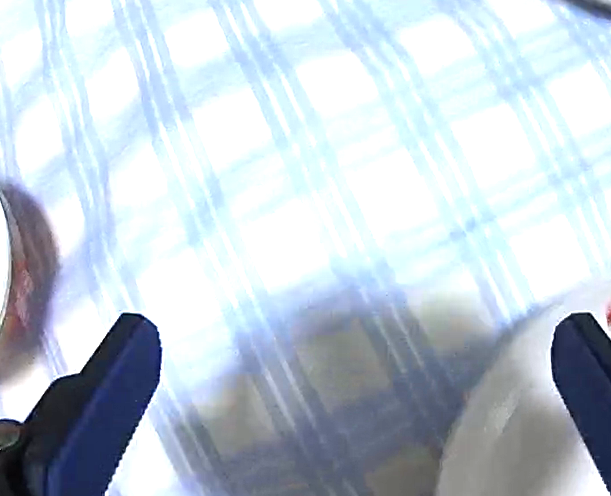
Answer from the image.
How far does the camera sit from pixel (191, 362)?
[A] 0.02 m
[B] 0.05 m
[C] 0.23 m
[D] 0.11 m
[C] 0.23 m
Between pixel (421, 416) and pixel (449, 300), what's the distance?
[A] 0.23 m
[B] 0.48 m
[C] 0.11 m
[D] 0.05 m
[D] 0.05 m
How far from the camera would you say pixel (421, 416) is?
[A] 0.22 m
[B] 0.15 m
[A] 0.22 m
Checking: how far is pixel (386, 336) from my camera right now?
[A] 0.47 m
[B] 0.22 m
[B] 0.22 m
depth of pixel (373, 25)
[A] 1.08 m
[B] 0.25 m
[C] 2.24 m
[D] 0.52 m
[B] 0.25 m
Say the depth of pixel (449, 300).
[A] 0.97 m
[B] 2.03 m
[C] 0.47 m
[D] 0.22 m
[D] 0.22 m
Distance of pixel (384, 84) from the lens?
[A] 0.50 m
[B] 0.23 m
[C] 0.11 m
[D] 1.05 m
[B] 0.23 m
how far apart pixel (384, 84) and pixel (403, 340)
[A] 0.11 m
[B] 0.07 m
[A] 0.11 m
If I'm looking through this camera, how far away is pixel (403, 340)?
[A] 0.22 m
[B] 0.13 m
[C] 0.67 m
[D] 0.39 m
[A] 0.22 m
